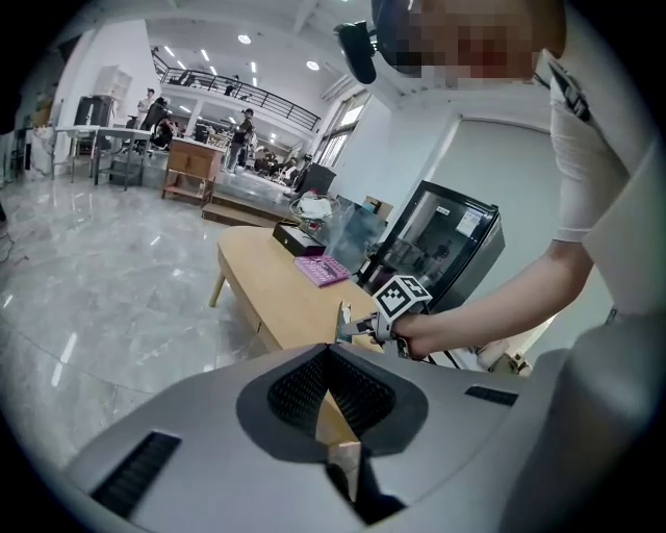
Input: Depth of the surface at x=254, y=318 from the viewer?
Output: 407 millimetres
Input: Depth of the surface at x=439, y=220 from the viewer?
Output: 588 millimetres
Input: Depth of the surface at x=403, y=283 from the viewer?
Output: 273 millimetres
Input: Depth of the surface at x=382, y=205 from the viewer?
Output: 1876 millimetres
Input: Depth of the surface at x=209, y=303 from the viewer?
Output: 742 millimetres
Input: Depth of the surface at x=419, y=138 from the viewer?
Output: 1550 millimetres
